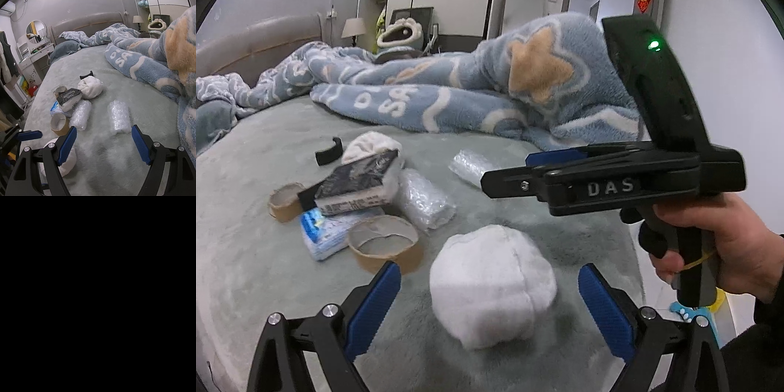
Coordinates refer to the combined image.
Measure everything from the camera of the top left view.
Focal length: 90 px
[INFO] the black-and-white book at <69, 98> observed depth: 18.3 cm
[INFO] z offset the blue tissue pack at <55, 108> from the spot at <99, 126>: 5.5 cm
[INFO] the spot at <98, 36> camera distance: 81.1 cm
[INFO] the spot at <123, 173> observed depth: 9.4 cm
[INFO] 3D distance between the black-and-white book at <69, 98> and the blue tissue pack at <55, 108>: 7.2 cm
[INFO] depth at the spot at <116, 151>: 12.5 cm
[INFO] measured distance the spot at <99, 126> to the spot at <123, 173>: 9.7 cm
